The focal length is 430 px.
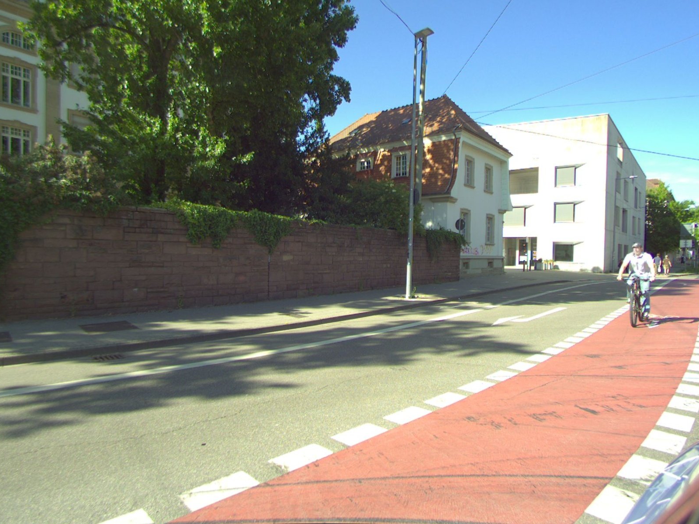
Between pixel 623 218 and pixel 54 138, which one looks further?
pixel 623 218

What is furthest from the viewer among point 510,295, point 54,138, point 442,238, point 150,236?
point 442,238

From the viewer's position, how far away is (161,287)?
10283 millimetres

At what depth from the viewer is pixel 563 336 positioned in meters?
8.40

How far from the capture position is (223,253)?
11.5 meters

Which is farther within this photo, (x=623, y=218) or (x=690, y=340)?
(x=623, y=218)

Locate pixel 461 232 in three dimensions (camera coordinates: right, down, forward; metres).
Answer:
(5.82, -1.50, 23.00)

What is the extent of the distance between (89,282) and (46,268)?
852 millimetres

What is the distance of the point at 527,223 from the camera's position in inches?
1729

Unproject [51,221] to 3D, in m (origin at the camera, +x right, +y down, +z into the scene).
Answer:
(-6.14, -0.81, 8.63)

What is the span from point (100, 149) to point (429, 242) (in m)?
13.7

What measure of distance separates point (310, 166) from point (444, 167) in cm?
899

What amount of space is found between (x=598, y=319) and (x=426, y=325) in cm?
427

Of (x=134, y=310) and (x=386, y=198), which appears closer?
(x=134, y=310)

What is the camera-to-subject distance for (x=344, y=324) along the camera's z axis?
9.91 meters

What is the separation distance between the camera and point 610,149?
39361 mm

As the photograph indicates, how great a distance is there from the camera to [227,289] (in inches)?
460

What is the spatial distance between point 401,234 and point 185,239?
10.0 m

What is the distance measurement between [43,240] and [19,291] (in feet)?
3.48

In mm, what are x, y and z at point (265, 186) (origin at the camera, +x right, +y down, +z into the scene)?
(-3569, -3093, 18253)

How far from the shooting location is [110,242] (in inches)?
370

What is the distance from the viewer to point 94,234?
30.0 feet

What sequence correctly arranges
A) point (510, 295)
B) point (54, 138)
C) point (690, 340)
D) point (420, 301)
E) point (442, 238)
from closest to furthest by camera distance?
point (690, 340)
point (54, 138)
point (420, 301)
point (510, 295)
point (442, 238)
